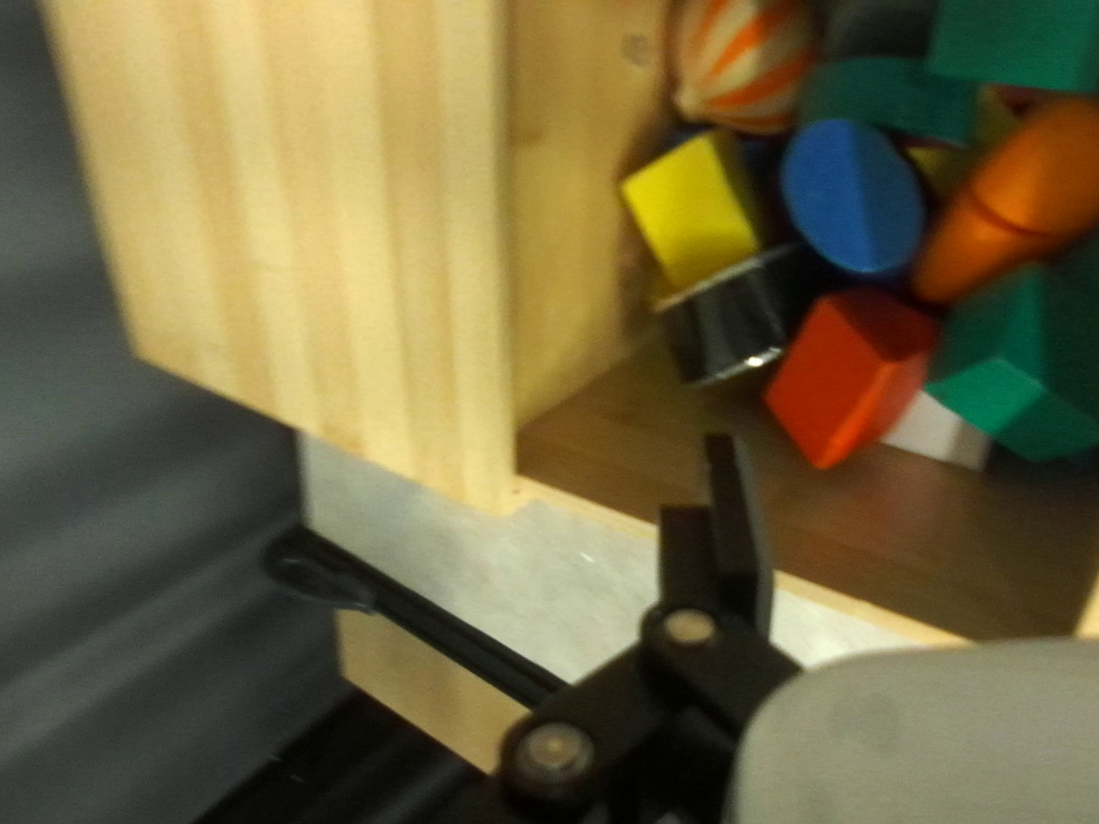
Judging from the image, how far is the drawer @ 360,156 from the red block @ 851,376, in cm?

~14.6 centimeters

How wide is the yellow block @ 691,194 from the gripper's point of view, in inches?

Close to 1.5 inches.

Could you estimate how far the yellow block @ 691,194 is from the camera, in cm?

Estimated at 27.7 centimeters.

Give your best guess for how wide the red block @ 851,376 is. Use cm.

Best guess: 3.7 centimeters.

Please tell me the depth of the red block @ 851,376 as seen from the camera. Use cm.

Somewhere near 24.6 centimeters.

